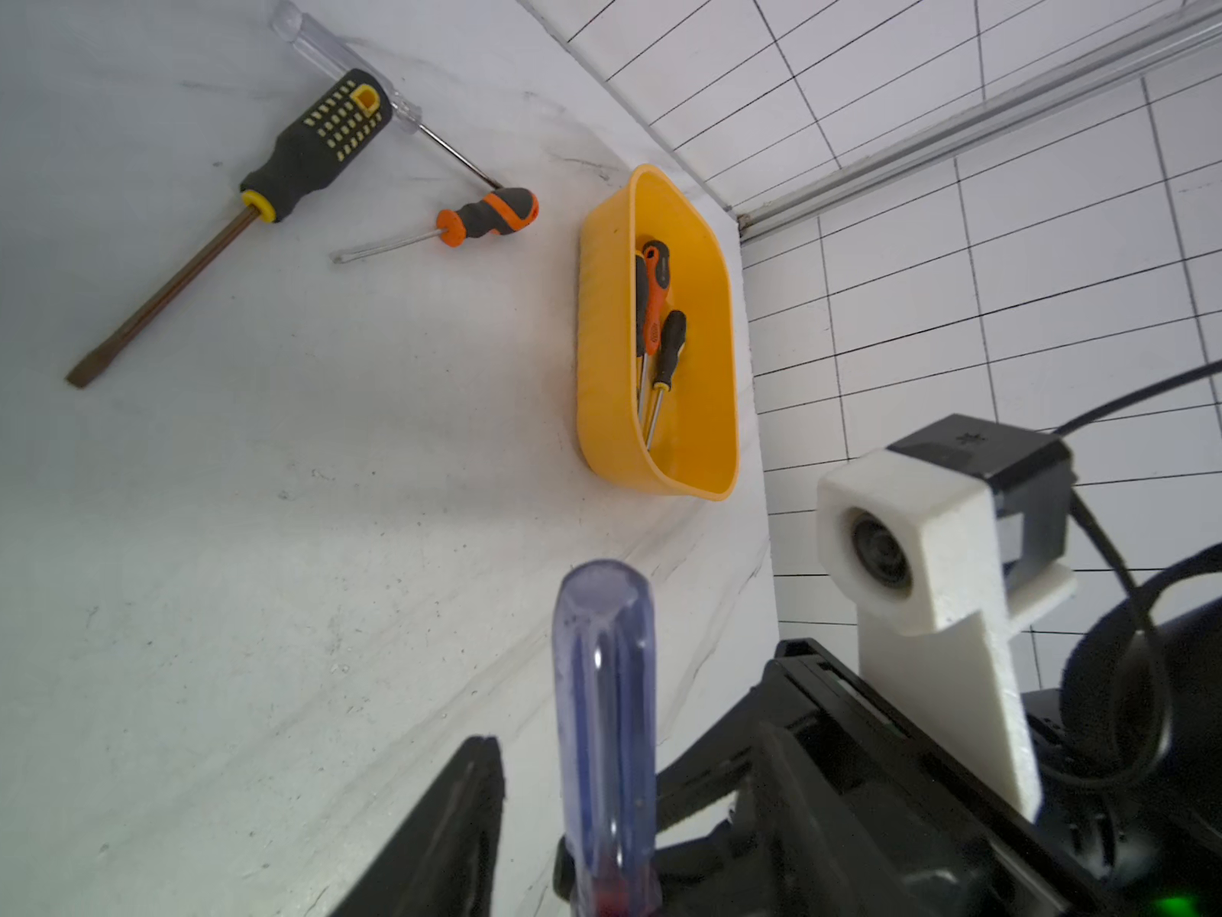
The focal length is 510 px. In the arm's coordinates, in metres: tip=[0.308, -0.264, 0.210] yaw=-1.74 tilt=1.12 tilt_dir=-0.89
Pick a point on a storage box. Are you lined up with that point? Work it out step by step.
Storage box: pixel (604, 374)
Spot straight below the gripper: (223, 679)
Error right in the picture ≈ 0.181 m
Error up in the picture ≈ 0.175 m
Picture right, in the arm's axes = (cos(yaw), sin(yaw)) = (cos(-1.74), sin(-1.74)) = (-0.168, -0.986)
Picture up, in the arm's axes = (-sin(yaw), cos(yaw)) = (0.986, -0.168)
Move = error right * picture right + error up * picture up = 0.181 * (-0.168, -0.986) + 0.175 * (0.986, -0.168) = (0.142, -0.208) m
Target = tip + move = (0.308, -0.264) + (0.142, -0.208) = (0.450, -0.472) m
Distance to move = sqrt(0.142^2 + (-0.208)^2) = 0.252 m
Lined up (within 0.02 m)? 0.252 >= 0.02, so no
